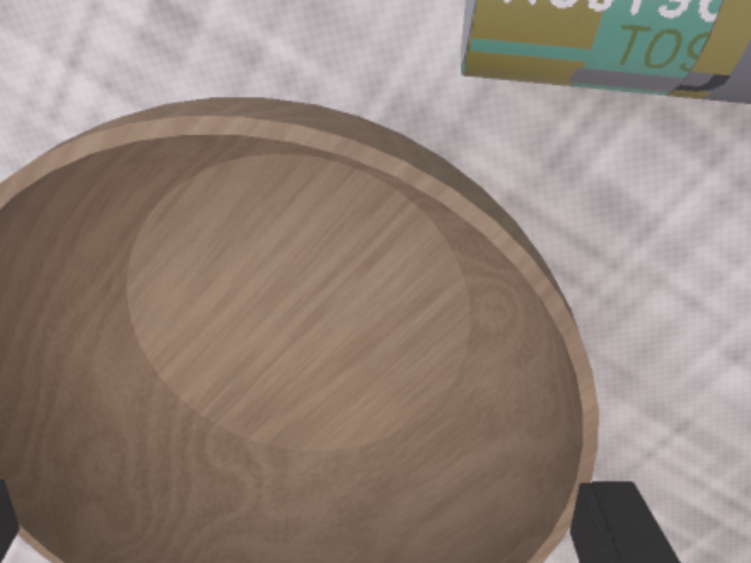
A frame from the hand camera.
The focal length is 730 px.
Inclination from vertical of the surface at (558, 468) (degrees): 6
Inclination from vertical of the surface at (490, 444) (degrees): 29
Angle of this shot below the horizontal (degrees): 61
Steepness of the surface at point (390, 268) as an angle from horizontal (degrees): 0
